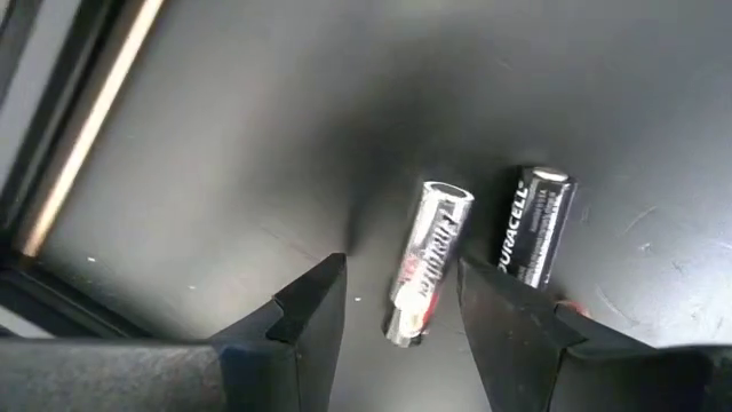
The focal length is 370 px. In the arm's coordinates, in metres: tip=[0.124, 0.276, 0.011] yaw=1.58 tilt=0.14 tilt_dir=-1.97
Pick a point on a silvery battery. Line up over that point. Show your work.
Silvery battery: pixel (427, 262)
Where the gripper would land: (403, 273)
Gap right in the picture ~ 0.007 m
Gap up in the picture ~ 0.004 m
Picture right, in the arm's axes = (cos(yaw), sin(yaw)) = (cos(1.58), sin(1.58)) = (-0.009, 1.000)
Picture up, in the arm's axes = (-sin(yaw), cos(yaw)) = (-1.000, -0.009)
Move = gap right * picture right + gap up * picture up = 0.007 * (-0.009, 1.000) + 0.004 * (-1.000, -0.009) = (-0.004, 0.007) m
New position = tip + move = (0.124, 0.276) + (-0.004, 0.007) = (0.120, 0.283) m
Distance to move = sqrt((-0.004)**2 + 0.007**2) = 0.008 m
Lined up before moving (within 0.02 m)? 0.008 < 0.02, so yes
